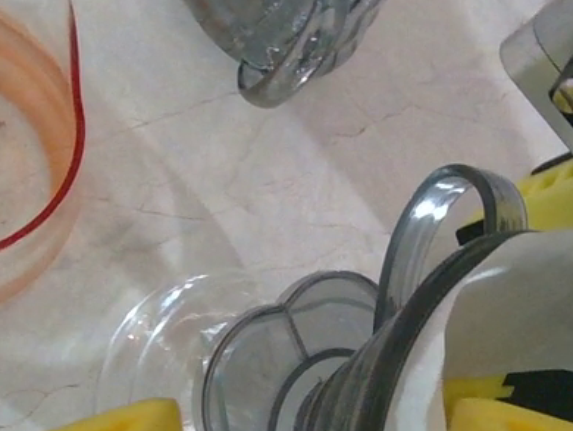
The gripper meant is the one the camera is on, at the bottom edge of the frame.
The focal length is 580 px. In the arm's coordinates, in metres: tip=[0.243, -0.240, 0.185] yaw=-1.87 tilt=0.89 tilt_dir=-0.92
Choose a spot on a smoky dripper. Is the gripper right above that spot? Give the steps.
Smoky dripper: pixel (357, 400)
Where the gripper would land: (67, 381)
Gap right in the image ≈ 0.012 m
Gap up in the image ≈ 0.003 m
Image right, in the arm's axes = (cos(yaw), sin(yaw)) = (cos(-1.87), sin(-1.87)) = (-0.295, -0.956)
Image up, in the arm's axes = (-sin(yaw), cos(yaw)) = (0.956, -0.295)
Move = gap right × image right + gap up × image up = 0.012 × (-0.295, -0.956) + 0.003 × (0.956, -0.295) = (-0.001, -0.012) m
New position = tip + move = (0.243, -0.240) + (-0.001, -0.012) = (0.242, -0.252) m
Length of the move = √((-0.001)² + (-0.012)²) = 0.012 m
Lined up (within 0.02 m)? 0.012 < 0.02, so yes
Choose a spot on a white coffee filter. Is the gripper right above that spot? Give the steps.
White coffee filter: pixel (535, 297)
Where the gripper would land: (67, 381)
Gap right in the image ≈ 0.051 m
Gap up in the image ≈ 0.022 m
Image right, in the arm's axes = (cos(yaw), sin(yaw)) = (cos(-1.87), sin(-1.87)) = (-0.295, -0.956)
Image up, in the arm's axes = (-sin(yaw), cos(yaw)) = (0.956, -0.295)
Move = gap right × image right + gap up × image up = 0.051 × (-0.295, -0.956) + 0.022 × (0.956, -0.295) = (0.006, -0.055) m
New position = tip + move = (0.243, -0.240) + (0.006, -0.055) = (0.249, -0.295) m
Length of the move = √(0.006² + (-0.055)²) = 0.055 m
Lined up (within 0.02 m)? 0.055 ≥ 0.02, so no
